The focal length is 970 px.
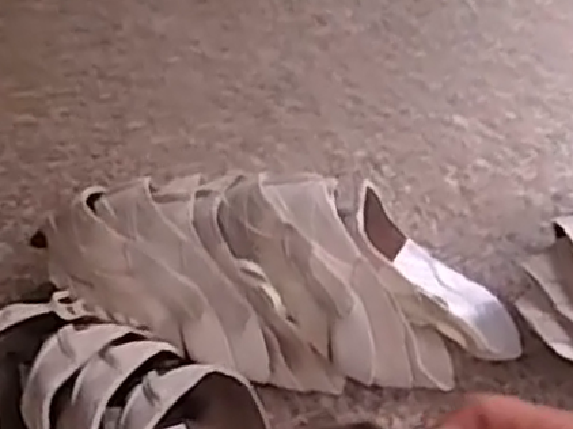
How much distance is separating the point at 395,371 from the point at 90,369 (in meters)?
0.27

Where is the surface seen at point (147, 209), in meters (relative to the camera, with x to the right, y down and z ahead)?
(-0.127, -0.004, 0.899)

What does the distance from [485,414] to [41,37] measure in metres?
0.99

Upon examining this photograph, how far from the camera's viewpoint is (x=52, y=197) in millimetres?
1089

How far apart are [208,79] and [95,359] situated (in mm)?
448

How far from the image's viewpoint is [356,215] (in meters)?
0.88

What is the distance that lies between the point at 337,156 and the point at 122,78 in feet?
0.92

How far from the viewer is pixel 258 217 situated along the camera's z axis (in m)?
0.87

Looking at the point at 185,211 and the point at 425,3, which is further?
the point at 425,3

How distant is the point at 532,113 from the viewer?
3.784 feet

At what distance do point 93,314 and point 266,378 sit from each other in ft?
0.55

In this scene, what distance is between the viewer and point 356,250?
86.4 cm

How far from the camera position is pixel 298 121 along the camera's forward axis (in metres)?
1.14

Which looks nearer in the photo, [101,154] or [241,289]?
[241,289]

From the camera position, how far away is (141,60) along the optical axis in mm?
1195

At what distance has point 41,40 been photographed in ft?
3.98

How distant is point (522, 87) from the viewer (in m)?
1.17

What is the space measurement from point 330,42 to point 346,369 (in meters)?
0.51

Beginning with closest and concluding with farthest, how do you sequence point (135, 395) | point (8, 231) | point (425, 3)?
point (135, 395) < point (8, 231) < point (425, 3)

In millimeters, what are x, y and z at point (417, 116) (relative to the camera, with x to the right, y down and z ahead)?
(155, -116, 1142)

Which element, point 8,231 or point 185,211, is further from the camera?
point 8,231

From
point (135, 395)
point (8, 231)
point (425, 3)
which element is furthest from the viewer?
point (425, 3)

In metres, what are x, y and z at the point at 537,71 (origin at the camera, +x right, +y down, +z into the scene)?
(0.308, -0.176, 1.186)
